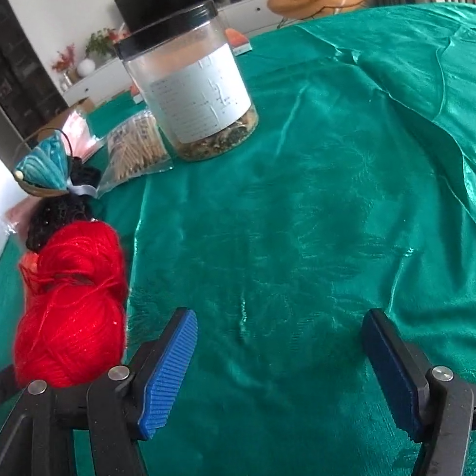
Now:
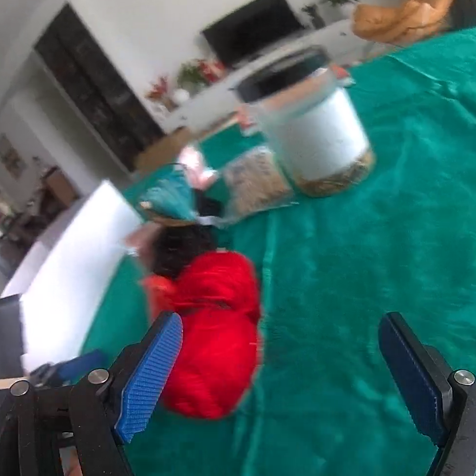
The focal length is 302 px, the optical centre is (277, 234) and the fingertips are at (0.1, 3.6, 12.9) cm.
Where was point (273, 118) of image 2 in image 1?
[149, 75]
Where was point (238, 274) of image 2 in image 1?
[100, 244]
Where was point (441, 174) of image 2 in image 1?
[330, 136]
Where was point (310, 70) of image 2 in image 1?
[194, 25]
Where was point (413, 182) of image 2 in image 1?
[297, 143]
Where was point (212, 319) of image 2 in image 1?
[67, 296]
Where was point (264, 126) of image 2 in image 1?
[141, 85]
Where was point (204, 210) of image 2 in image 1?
[80, 179]
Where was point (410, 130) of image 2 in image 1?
[302, 93]
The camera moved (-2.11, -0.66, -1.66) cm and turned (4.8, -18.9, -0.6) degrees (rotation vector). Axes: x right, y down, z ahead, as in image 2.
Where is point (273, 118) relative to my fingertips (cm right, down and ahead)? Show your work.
Same point in image 1: (149, 75)
Lens distortion: too large to triangulate
Estimated depth ≈ 21.4 cm
Right of the camera ≈ -0.3 cm
Down from the camera ≈ -8.7 cm
Offset = (right, down, depth) − fingertips = (-0.3, -8.7, 21.4) − (0.1, 3.6, 12.9) = (-0.4, -12.3, 8.5) cm
Is that point where the fingertips would close? no
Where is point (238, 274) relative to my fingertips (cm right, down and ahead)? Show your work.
Same point in image 1: (100, 244)
Lens distortion: too large to triangulate
Estimated depth ≈ 18.5 cm
Right of the camera = (x − centre x) × depth ÷ focal length = (238 − 277) × 18.5 ÷ 302 = -2.4 cm
Down from the camera = (y − centre y) × depth ÷ focal length = (274 − 234) × 18.5 ÷ 302 = 2.5 cm
Offset = (right, down, depth) − fingertips = (-2.4, 2.5, 18.5) − (0.1, 3.6, 12.9) = (-2.5, -1.1, 5.6) cm
Is that point where the fingertips would close? no
